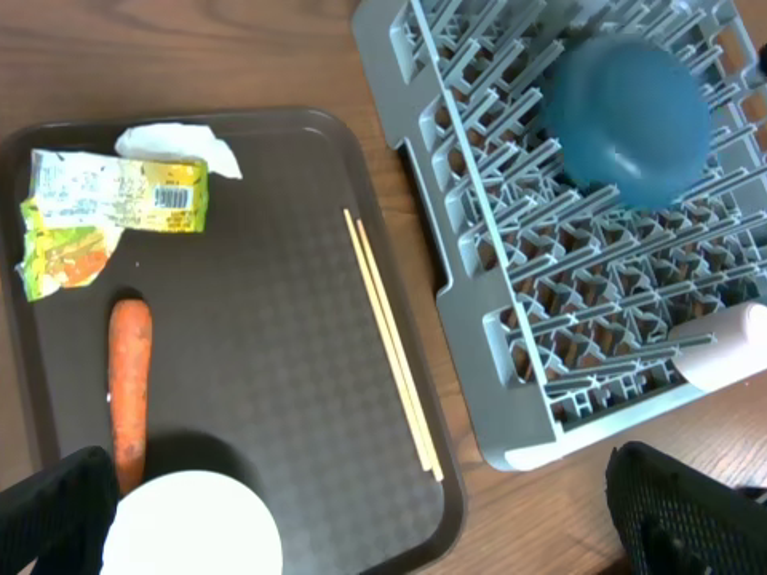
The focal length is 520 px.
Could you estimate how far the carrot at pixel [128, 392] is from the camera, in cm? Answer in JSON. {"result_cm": 36.0}
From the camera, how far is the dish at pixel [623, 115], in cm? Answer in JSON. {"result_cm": 50.1}
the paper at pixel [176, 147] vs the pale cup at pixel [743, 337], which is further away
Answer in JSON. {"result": "pale cup"}
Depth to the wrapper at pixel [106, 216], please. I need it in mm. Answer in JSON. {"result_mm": 378}
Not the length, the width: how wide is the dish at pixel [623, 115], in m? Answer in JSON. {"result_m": 0.184}
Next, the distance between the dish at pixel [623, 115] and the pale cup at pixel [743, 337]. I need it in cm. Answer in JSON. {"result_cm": 24.1}
